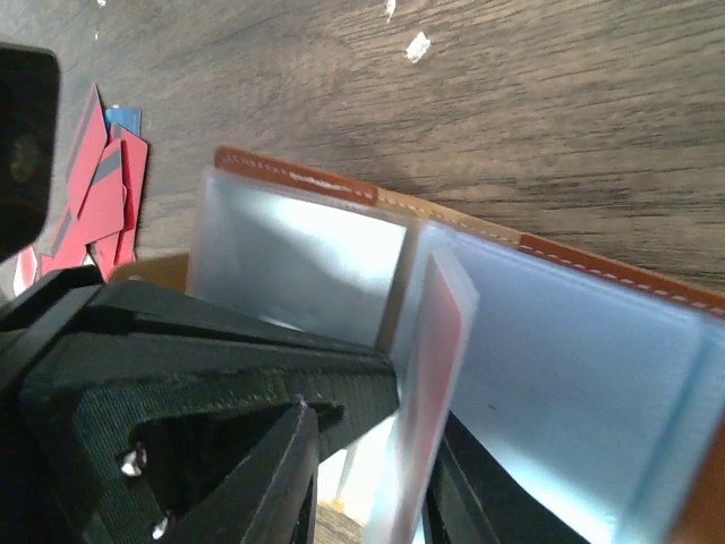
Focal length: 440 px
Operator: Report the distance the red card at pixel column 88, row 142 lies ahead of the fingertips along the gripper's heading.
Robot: 23.2 centimeters
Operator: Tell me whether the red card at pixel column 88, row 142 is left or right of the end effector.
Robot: Left
